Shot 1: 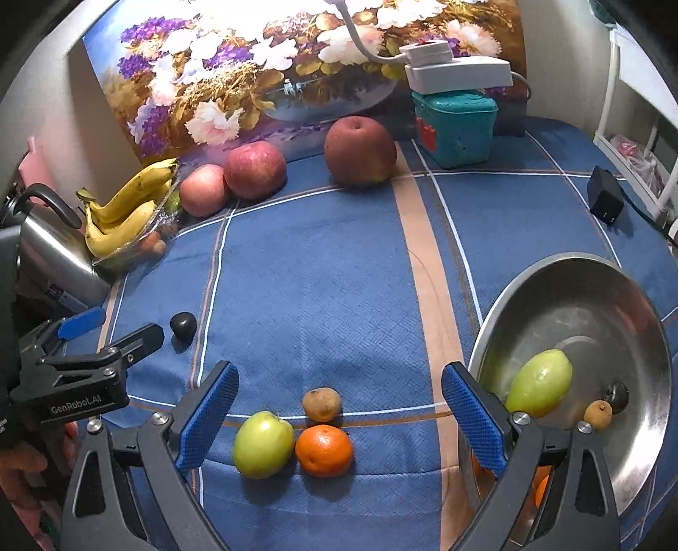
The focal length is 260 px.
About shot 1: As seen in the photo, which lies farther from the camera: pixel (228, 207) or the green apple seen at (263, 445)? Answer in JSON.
{"answer": "pixel (228, 207)"}

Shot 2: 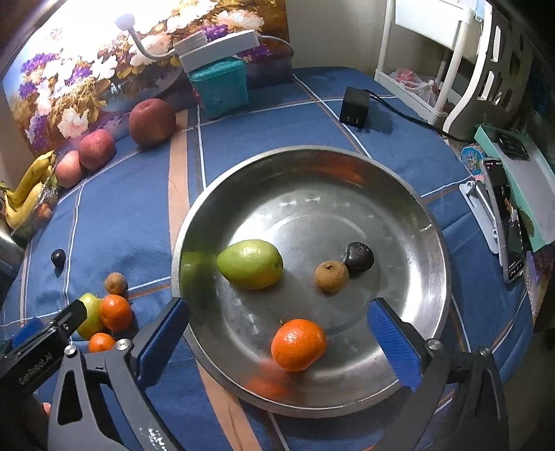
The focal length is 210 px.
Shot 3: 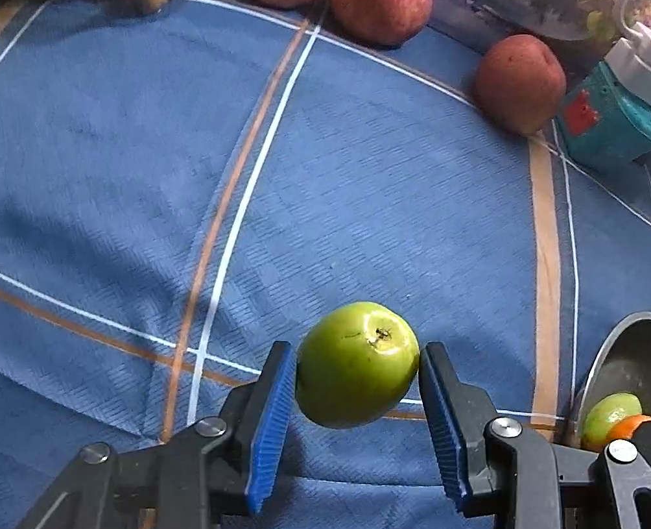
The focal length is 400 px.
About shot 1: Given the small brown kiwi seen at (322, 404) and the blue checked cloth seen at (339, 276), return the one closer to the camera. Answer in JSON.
{"answer": "small brown kiwi"}

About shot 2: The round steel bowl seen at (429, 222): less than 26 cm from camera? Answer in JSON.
{"answer": true}

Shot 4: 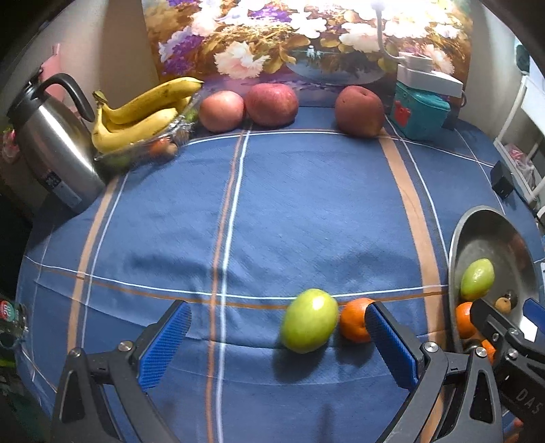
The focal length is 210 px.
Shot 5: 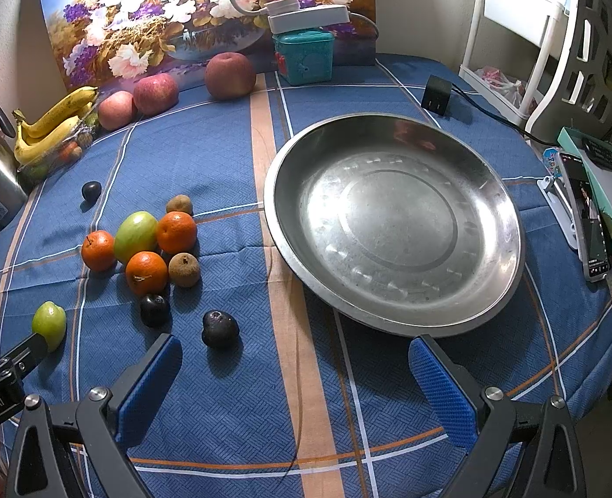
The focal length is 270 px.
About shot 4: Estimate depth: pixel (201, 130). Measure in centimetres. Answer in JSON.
{"answer_cm": 29.5}

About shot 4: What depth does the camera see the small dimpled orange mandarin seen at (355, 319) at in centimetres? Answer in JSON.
{"answer_cm": 13.8}

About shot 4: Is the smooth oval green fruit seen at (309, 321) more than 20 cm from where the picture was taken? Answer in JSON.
{"answer": false}

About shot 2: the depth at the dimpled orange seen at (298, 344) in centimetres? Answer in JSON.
{"answer_cm": 12.3}

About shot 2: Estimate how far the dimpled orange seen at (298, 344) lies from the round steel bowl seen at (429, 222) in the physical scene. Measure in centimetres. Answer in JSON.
{"answer_cm": 15.5}

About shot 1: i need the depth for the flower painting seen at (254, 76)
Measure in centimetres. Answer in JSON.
{"answer_cm": 22.3}

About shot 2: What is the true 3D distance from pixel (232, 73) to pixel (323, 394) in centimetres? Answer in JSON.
{"answer_cm": 37.4}

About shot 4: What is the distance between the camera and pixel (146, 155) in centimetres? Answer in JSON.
{"answer_cm": 26.2}

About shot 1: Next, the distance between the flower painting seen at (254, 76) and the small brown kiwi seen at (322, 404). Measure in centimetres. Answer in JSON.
{"answer_cm": 35.1}

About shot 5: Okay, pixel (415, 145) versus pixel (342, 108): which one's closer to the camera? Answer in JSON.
{"answer": "pixel (415, 145)"}

